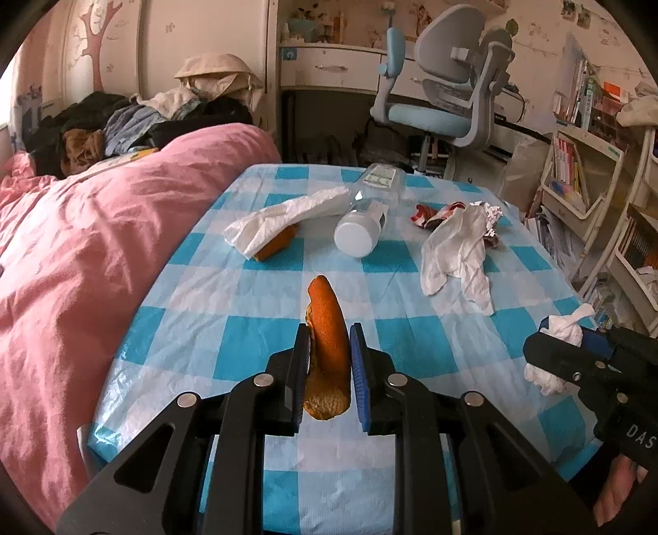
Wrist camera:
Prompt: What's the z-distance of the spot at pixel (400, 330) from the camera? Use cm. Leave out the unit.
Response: 18.4

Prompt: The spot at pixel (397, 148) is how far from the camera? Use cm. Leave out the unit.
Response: 138.8

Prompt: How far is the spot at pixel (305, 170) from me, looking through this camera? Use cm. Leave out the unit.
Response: 42.5

